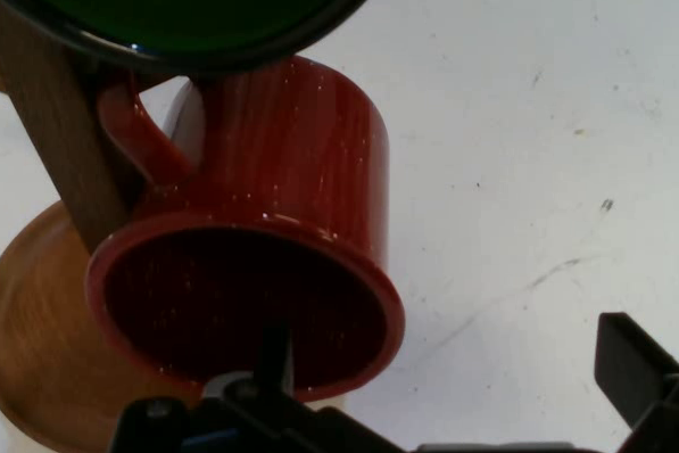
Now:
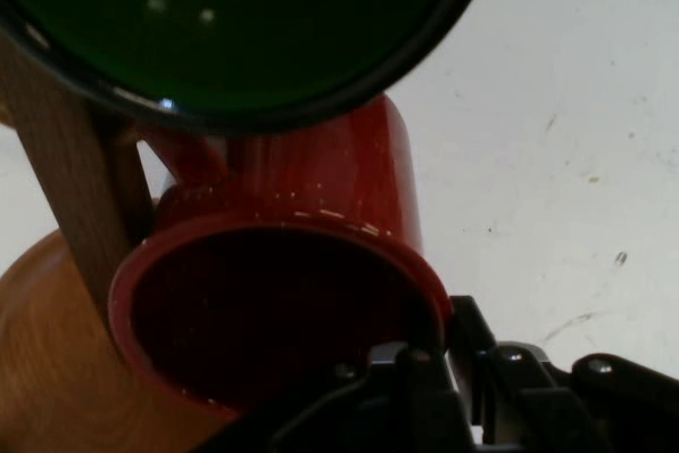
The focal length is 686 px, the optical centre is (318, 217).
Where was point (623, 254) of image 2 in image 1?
[609, 201]
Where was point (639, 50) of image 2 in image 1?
[623, 4]
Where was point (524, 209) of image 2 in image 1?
[511, 164]
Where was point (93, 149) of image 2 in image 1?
[80, 107]
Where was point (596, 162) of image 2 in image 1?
[581, 114]
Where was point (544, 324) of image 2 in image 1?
[532, 271]
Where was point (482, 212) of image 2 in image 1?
[470, 168]
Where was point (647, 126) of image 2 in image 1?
[632, 78]
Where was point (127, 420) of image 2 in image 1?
[133, 375]
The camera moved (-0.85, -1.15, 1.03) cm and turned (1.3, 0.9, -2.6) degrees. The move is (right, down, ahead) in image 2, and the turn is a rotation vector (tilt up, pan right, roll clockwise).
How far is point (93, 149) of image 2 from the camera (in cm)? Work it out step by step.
Same point in image 1: (80, 107)
Lens distortion: small
With the camera's turn undone = (80, 107) rotated by (-1.3, -0.9, 2.6) degrees = (74, 111)
Shift in y = 111 - 149 = -38 px
Pixels from centre = 111 - 217 = -106 px
Depth = (focal length * move down - pixels from centre * move ahead) / shift = (686 * (-1.15) - (-106) * 1.03) / (-38) = (-788.9 - (-109.18)) / (-38) = -679.72 / (-38) = 17.9 cm
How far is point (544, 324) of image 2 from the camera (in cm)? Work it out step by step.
Same point in image 1: (532, 271)
Lens distortion: small
With the camera's turn undone = (532, 271) rotated by (-1.3, -0.9, 2.6) degrees = (518, 296)
Shift in y = 296 - 324 = -28 px
Pixels from centre = 296 - 217 = 79 px
Depth = (focal length * move down - pixels from centre * move ahead) / shift = (686 * (-1.15) - 79 * 1.03) / (-28) = (-788.9 - 81.37) / (-28) = -870.27 / (-28) = 31.1 cm
